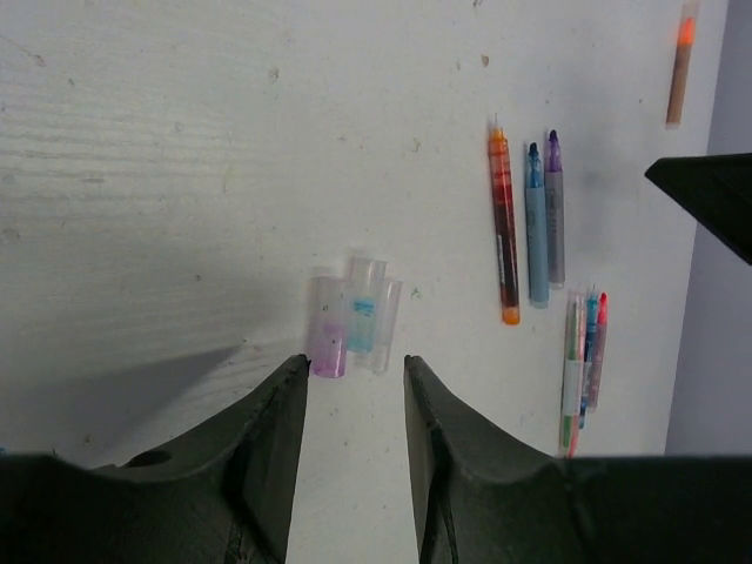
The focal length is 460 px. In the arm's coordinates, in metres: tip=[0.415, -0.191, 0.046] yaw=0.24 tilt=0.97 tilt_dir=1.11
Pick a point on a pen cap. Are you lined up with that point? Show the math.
Pen cap: at (327, 340)
Spot straight below the gripper: (296, 339)
Offset right in the picture ≈ 0.014 m
Offset up in the picture ≈ -0.002 m
Picture right, in the arm's axes = (cos(yaw), sin(yaw)) = (cos(0.24), sin(0.24)) = (0.971, 0.238)
Picture up, in the arm's axes = (-sin(yaw), cos(yaw)) = (-0.238, 0.971)
Move = offset right × picture right + offset up × picture up = 0.014 × (0.971, 0.238) + (-0.002) × (-0.238, 0.971) = (0.014, 0.001) m
New position = tip + move = (0.415, -0.191) + (0.014, 0.001) = (0.429, -0.190) m
Length of the move = √(0.014² + 0.001²) = 0.014 m
Lined up (within 0.02 m)? 0.014 < 0.02, so yes
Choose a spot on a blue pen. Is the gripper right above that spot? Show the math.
Blue pen: at (534, 193)
Spot straight below the gripper: (296, 339)
Offset right in the picture ≈ 0.166 m
Offset up in the picture ≈ 0.060 m
Picture right, in the arm's axes = (cos(yaw), sin(yaw)) = (cos(0.24), sin(0.24)) = (0.971, 0.238)
Picture up, in the arm's axes = (-sin(yaw), cos(yaw)) = (-0.238, 0.971)
Move = offset right × picture right + offset up × picture up = 0.166 × (0.971, 0.238) + 0.060 × (-0.238, 0.971) = (0.147, 0.098) m
New position = tip + move = (0.415, -0.191) + (0.147, 0.098) = (0.562, -0.093) m
Length of the move = √(0.147² + 0.098²) = 0.177 m
Lined up (within 0.02 m)? 0.177 ≥ 0.02, so no
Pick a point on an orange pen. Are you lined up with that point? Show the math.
Orange pen: at (497, 141)
Spot straight below the gripper: (296, 339)
Offset right in the picture ≈ 0.124 m
Offset up in the picture ≈ 0.086 m
Picture right, in the arm's axes = (cos(yaw), sin(yaw)) = (cos(0.24), sin(0.24)) = (0.971, 0.238)
Picture up, in the arm's axes = (-sin(yaw), cos(yaw)) = (-0.238, 0.971)
Move = offset right × picture right + offset up × picture up = 0.124 × (0.971, 0.238) + 0.086 × (-0.238, 0.971) = (0.100, 0.113) m
New position = tip + move = (0.415, -0.191) + (0.100, 0.113) = (0.515, -0.078) m
Length of the move = √(0.100² + 0.113²) = 0.151 m
Lined up (within 0.02 m)? 0.151 ≥ 0.02, so no
